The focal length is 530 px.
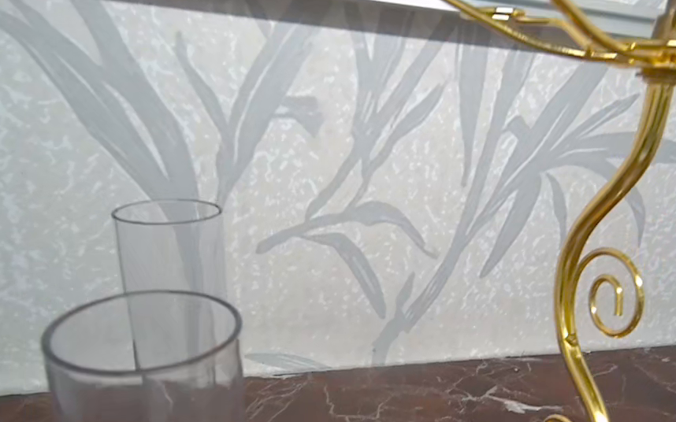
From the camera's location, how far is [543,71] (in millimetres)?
619

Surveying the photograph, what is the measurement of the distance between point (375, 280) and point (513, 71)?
0.278 meters

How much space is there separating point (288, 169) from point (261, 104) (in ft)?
0.222

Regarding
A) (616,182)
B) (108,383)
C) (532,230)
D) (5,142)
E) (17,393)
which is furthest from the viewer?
(532,230)

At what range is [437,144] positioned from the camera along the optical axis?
0.615 metres

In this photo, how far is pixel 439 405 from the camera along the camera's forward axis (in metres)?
0.536

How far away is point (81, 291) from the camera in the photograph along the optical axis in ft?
1.915

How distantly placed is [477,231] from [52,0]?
48.0cm

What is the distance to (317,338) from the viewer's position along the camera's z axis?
637 millimetres

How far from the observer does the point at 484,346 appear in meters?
0.682

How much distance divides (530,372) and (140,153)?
0.489m

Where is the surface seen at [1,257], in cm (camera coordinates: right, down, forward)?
(-32.5, 4.8, 56.3)

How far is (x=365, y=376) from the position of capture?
0.589m

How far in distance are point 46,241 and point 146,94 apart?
0.170 m

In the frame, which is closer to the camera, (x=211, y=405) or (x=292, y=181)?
(x=211, y=405)

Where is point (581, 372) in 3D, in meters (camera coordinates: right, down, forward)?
(0.115, 0.071, 0.231)

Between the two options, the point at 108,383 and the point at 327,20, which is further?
the point at 327,20

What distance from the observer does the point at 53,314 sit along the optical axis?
22.94 inches

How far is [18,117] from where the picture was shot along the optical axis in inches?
21.28

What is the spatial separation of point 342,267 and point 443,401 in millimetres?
186

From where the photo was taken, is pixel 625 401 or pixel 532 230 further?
pixel 532 230

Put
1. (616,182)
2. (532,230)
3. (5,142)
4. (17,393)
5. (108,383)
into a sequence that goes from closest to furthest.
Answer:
(108,383)
(616,182)
(5,142)
(17,393)
(532,230)

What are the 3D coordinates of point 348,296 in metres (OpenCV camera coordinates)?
(0.016, 0.099, 0.635)
